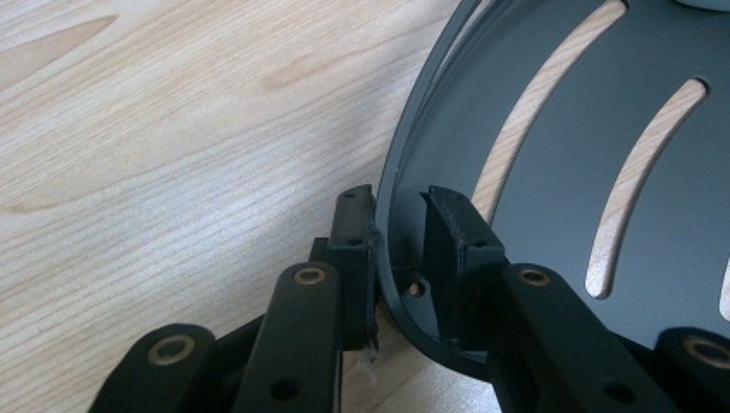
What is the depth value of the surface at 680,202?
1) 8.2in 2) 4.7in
2

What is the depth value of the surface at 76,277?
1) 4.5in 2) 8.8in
1

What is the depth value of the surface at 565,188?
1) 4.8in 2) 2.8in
1

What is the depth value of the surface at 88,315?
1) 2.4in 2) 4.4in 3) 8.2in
2

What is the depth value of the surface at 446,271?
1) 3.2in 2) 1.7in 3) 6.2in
1

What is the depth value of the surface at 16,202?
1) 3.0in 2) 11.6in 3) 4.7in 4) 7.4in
3

